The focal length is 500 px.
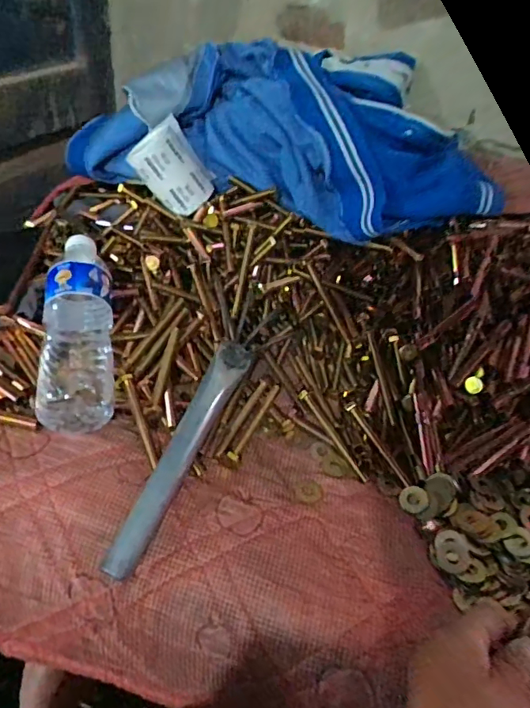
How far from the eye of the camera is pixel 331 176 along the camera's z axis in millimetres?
536

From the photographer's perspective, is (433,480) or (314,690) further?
(433,480)

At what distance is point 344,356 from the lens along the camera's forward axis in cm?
53.5

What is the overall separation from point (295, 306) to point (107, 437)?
0.266m

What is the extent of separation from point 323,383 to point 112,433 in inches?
8.76

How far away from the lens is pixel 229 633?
357 mm

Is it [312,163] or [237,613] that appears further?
[312,163]

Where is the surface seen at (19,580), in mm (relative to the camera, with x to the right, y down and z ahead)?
(-185, 171, 376)

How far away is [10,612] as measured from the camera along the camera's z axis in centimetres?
38.6

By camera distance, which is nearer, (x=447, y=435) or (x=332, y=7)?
(x=447, y=435)

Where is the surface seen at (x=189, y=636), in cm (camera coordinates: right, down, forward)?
(-5.4, 20.2, 35.8)

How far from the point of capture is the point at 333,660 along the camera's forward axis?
0.343 m

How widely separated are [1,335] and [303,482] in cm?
32.6

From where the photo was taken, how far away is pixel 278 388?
50.0 centimetres

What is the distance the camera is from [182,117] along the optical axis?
0.592m

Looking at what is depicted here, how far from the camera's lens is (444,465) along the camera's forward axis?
455 mm

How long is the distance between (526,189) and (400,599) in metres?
0.513

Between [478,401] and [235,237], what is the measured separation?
1.000ft

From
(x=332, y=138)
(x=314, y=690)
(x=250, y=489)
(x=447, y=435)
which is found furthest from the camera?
(x=332, y=138)

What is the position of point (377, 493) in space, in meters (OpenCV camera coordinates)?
(0.099, 0.123, 0.439)

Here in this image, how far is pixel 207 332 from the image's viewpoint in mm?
537

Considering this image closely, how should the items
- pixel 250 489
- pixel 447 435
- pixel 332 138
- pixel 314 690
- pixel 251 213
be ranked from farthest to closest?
pixel 251 213 > pixel 332 138 > pixel 447 435 > pixel 250 489 > pixel 314 690

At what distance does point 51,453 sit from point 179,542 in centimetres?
13.2
